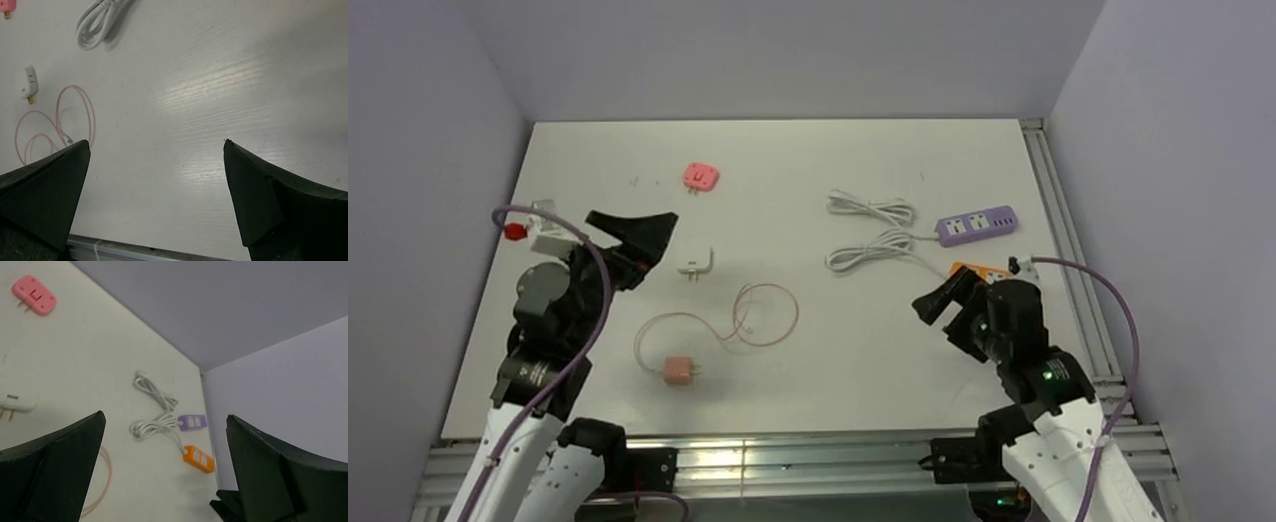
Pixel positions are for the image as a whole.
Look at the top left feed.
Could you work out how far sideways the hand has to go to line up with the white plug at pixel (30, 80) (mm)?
About 270 millimetres left, I think.

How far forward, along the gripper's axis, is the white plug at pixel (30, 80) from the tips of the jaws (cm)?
It's 27.9 centimetres.

